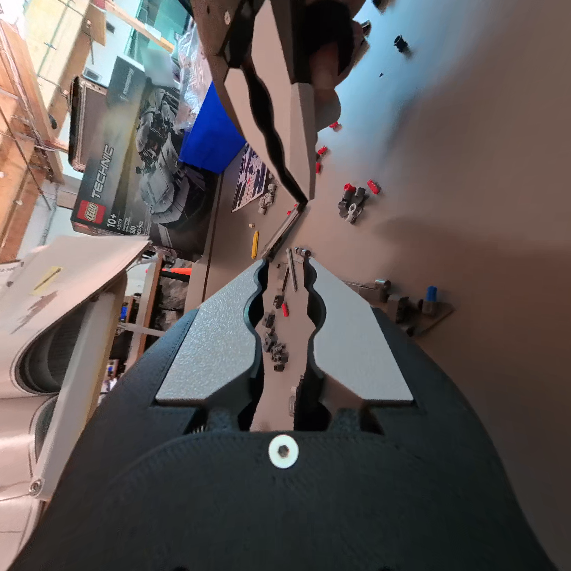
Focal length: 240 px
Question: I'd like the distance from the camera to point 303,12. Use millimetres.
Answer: It's 123 mm away.

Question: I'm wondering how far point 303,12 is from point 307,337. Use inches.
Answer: Around 8.5 in, point to point.

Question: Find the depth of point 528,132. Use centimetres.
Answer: About 12.1 cm from the camera.

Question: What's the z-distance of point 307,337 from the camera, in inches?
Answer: Somewhere near 8.9 in.

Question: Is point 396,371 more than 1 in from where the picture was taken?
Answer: yes

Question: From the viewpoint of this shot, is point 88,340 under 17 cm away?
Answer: no

